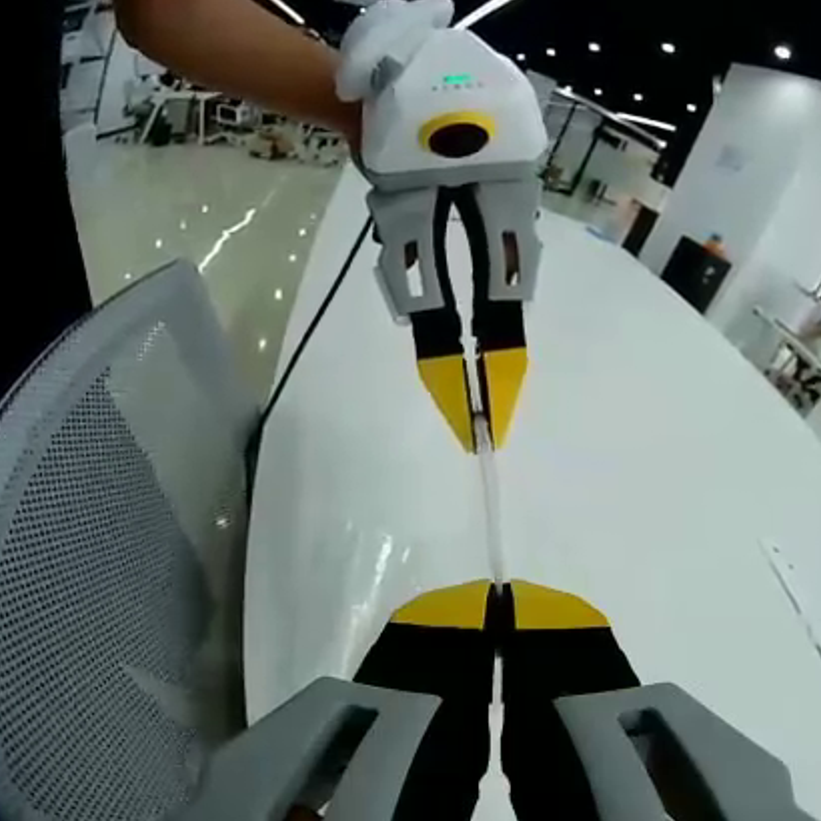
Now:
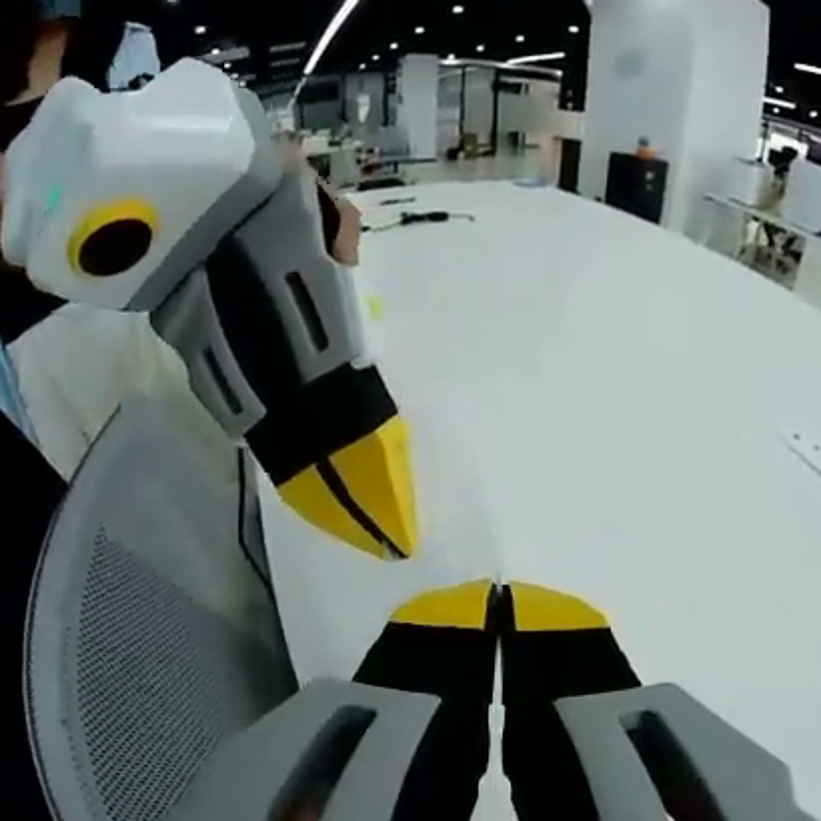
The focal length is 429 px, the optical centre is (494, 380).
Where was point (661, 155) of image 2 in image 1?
[728, 255]
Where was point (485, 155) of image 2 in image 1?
[562, 192]
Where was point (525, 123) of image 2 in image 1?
[611, 177]
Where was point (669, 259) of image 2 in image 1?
[709, 355]
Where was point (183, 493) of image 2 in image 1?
[202, 379]
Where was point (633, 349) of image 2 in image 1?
[657, 420]
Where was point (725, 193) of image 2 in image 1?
[774, 313]
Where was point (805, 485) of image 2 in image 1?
[772, 596]
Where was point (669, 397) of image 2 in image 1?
[677, 474]
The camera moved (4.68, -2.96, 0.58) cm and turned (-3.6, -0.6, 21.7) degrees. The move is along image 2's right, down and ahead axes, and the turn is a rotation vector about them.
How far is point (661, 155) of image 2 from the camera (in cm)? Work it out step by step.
Same point in image 1: (728, 255)
Lens distortion: too large to triangulate
Estimated depth: about 257.4 cm
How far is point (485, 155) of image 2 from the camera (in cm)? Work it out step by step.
Same point in image 1: (562, 192)
Lens distortion: too large to triangulate
Estimated depth: about 631.1 cm
